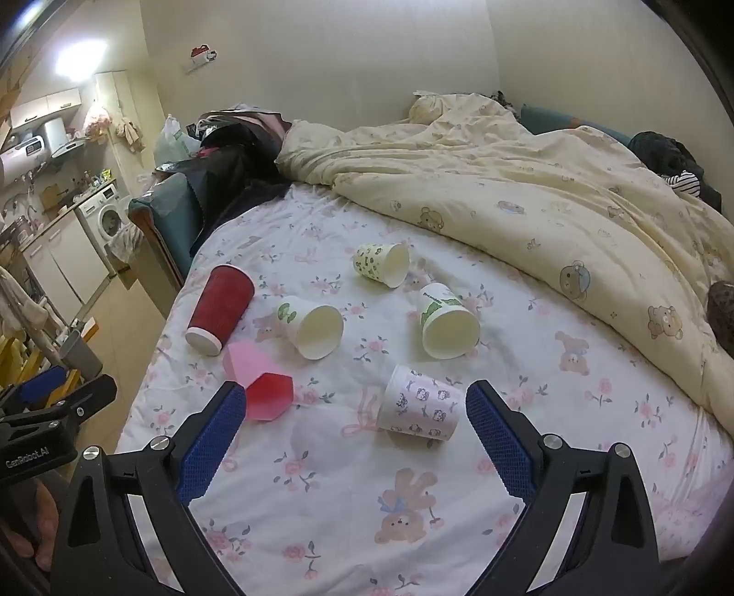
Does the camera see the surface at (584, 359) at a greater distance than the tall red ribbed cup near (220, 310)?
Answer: No
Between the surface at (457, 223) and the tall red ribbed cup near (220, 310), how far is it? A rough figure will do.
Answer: Around 410 mm
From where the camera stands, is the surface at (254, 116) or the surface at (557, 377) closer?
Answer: The surface at (557, 377)
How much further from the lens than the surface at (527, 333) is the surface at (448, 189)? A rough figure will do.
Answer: Around 186 mm
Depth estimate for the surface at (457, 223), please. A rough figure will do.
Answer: Around 454 mm
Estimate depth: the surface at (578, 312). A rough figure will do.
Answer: Around 307 mm
